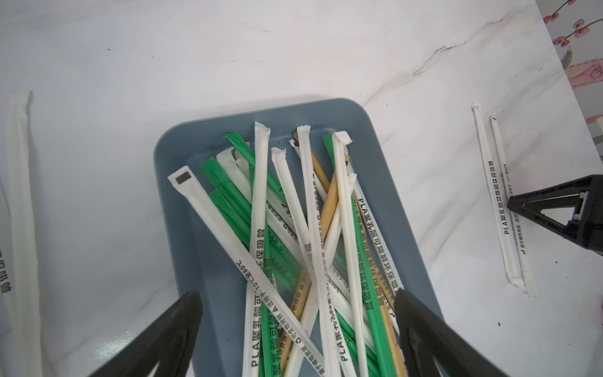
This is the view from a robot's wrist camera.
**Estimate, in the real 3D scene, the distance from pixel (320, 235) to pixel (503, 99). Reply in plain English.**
They're about 384 mm apart.

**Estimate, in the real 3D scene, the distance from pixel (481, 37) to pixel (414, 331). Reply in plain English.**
They're about 485 mm apart.

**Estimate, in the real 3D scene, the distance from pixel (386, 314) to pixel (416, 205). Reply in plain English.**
They're about 120 mm apart.

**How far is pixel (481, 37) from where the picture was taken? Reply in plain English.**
It's 361 mm away.

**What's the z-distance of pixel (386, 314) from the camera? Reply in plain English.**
Depth: 180 mm.

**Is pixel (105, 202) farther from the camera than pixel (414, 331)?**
yes

